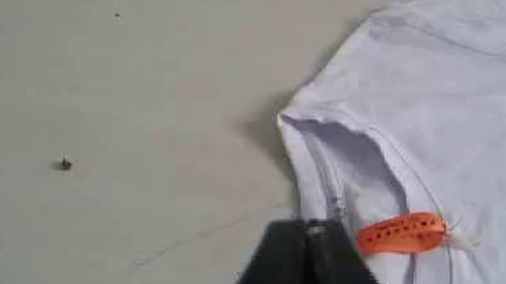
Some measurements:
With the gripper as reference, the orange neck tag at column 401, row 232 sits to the right.
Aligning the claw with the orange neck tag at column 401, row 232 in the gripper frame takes 5 cm to the right and 11 cm down.
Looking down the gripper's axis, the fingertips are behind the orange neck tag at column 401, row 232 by 19 cm.
